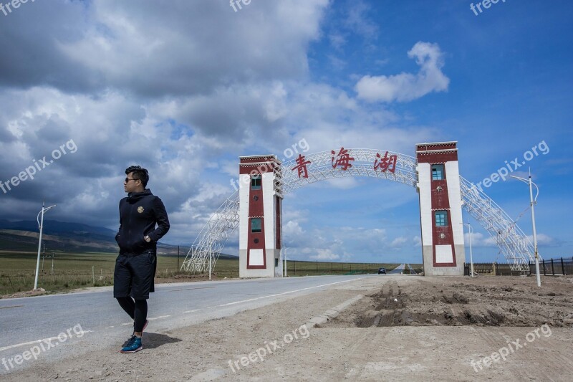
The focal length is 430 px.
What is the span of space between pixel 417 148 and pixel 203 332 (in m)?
43.6

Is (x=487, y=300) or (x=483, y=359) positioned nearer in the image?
(x=483, y=359)

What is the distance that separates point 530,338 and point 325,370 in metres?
3.78

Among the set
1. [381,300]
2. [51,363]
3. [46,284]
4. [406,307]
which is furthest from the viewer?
[46,284]

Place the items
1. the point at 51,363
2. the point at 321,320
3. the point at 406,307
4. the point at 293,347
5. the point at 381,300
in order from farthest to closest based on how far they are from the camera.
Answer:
the point at 381,300, the point at 406,307, the point at 321,320, the point at 293,347, the point at 51,363

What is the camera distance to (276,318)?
909cm

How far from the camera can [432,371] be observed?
473 centimetres

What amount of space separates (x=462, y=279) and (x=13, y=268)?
74.5 m

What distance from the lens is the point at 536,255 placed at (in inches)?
936

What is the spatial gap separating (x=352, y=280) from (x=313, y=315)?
74.1 ft

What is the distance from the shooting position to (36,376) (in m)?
4.33

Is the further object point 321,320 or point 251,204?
point 251,204

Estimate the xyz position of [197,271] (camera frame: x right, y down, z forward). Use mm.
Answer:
(-10313, 9360, 49312)

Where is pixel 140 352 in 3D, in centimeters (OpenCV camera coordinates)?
(-181, 201, 530)

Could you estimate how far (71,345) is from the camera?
5824mm

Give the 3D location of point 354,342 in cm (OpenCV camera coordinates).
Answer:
(103, 232, 650)

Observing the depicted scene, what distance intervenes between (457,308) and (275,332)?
19.3 ft

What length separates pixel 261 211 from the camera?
50438mm

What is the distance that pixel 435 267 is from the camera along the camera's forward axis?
44.4 meters

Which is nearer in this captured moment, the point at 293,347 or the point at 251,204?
the point at 293,347

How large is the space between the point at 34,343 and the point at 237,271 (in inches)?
2732

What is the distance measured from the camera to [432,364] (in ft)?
16.6

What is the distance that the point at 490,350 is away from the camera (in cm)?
582
